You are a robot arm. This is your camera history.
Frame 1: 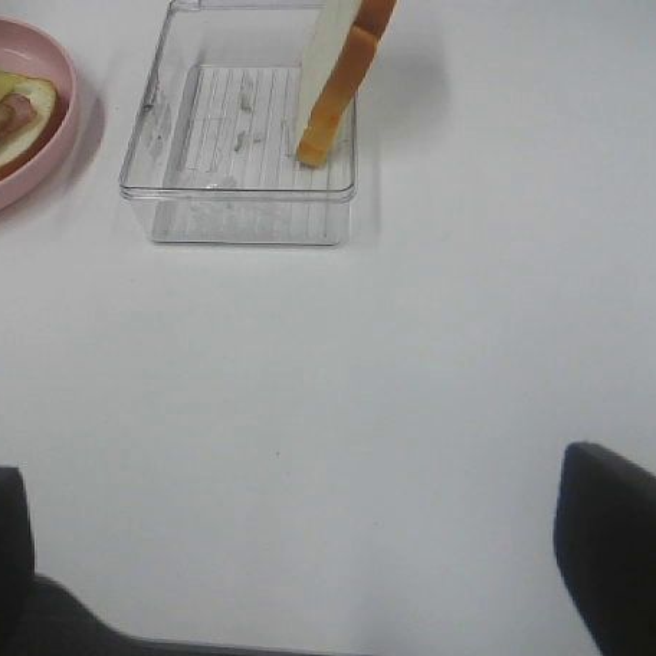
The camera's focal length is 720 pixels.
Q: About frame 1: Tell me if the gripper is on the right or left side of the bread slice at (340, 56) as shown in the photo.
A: Left
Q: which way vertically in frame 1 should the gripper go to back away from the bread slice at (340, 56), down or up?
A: Down
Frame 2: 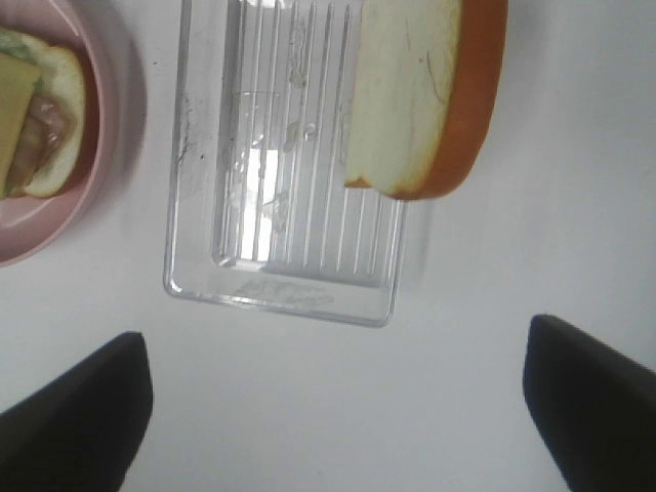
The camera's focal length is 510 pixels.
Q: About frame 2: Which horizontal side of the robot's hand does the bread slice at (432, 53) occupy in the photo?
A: Right
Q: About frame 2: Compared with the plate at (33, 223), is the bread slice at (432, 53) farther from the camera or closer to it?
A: Closer
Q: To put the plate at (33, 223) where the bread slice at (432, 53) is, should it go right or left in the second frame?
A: Right
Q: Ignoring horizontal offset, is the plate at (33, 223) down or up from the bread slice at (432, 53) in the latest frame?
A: Down
